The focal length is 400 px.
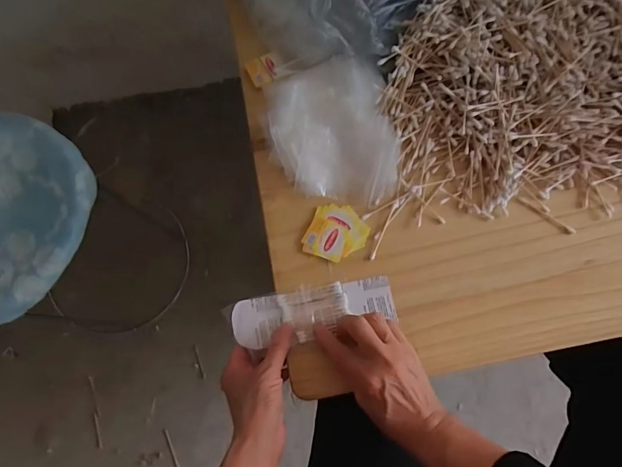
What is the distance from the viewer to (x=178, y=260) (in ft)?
3.087

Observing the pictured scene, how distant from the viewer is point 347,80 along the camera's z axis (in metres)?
0.464

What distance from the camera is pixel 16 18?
30.07 inches

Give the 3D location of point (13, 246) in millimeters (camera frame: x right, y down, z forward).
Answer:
(-401, 18, 538)

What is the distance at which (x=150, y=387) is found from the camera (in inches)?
34.37

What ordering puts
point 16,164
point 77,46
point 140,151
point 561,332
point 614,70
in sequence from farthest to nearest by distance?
1. point 140,151
2. point 77,46
3. point 16,164
4. point 614,70
5. point 561,332

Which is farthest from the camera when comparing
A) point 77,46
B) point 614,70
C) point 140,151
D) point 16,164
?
point 140,151

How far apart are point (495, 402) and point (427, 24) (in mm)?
752

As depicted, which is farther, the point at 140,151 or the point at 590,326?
the point at 140,151

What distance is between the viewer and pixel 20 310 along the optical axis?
0.528 m

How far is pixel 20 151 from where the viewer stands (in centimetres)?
56.1

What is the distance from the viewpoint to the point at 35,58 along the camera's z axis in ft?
2.767

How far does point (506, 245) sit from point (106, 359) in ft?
2.809

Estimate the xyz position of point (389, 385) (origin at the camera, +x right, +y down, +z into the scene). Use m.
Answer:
(0.070, 0.136, 0.356)

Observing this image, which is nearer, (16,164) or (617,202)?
(617,202)

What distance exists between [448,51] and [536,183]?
0.183 m

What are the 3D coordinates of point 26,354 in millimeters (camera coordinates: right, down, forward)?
(-629, 267, 881)

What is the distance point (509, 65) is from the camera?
17.90 inches

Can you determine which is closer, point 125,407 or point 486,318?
point 486,318

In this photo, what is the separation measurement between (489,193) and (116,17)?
0.812 meters

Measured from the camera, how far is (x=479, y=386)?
0.856m

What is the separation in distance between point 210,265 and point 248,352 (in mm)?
557

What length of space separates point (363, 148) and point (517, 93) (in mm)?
187
